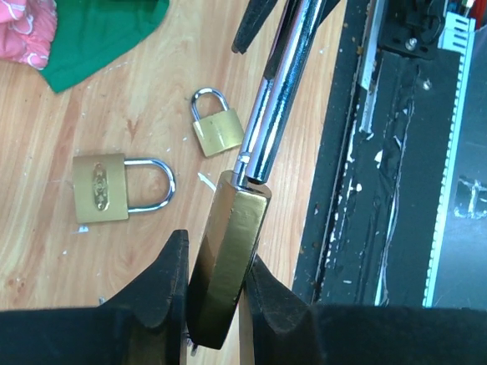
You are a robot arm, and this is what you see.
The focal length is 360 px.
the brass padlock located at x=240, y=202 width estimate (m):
0.016
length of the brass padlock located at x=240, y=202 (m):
0.047
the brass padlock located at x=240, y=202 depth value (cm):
9.8
